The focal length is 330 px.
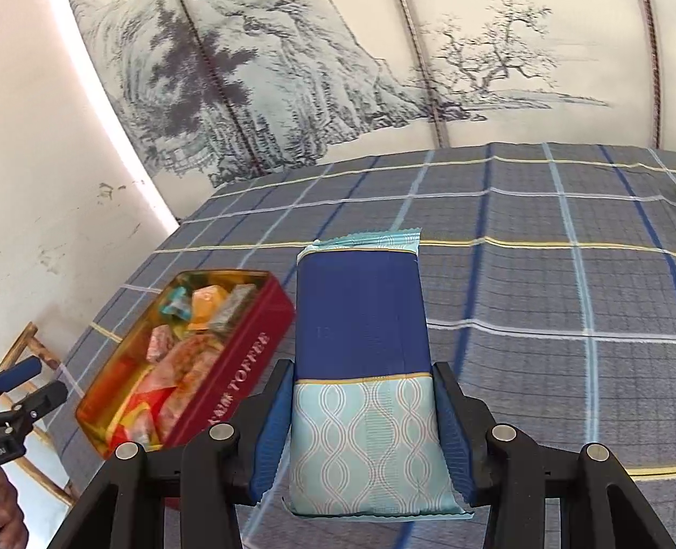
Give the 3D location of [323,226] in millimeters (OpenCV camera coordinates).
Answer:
(-20, -67, 460)

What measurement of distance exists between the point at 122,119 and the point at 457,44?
1.05 meters

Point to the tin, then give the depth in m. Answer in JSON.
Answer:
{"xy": [241, 364], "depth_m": 0.268}

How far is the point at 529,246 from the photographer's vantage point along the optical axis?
29.1cm

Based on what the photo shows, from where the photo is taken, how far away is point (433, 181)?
1.504 ft

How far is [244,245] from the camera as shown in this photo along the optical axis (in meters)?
0.51

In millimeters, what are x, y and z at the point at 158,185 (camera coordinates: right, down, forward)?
(-658, -324, 1056)

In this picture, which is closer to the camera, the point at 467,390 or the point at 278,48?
the point at 467,390

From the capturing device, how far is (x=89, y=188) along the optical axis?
2.983 ft

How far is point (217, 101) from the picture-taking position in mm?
761

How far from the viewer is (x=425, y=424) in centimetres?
9.9

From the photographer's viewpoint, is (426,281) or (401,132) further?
(401,132)

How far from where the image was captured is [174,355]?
12.18 inches

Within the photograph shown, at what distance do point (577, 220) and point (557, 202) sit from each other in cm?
4.2

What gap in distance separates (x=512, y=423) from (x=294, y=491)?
6.14 inches

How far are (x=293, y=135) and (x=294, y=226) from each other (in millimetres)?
403

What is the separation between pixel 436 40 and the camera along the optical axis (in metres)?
0.52

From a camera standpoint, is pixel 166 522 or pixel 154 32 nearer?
pixel 166 522
